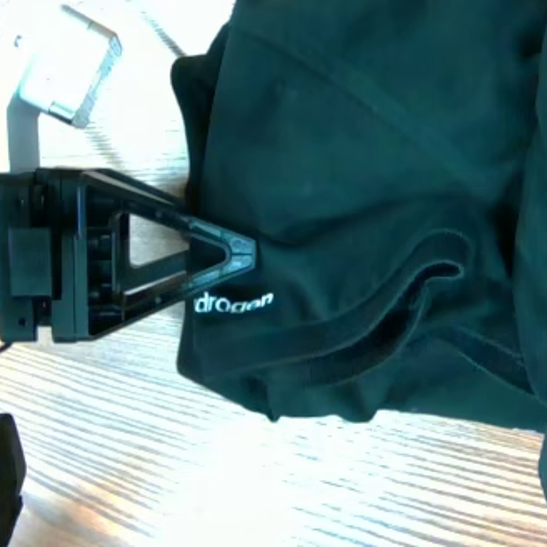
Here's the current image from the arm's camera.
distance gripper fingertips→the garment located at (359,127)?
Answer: roughly 157 mm
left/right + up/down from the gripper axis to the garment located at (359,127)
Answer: right by 26 mm, then up by 22 mm
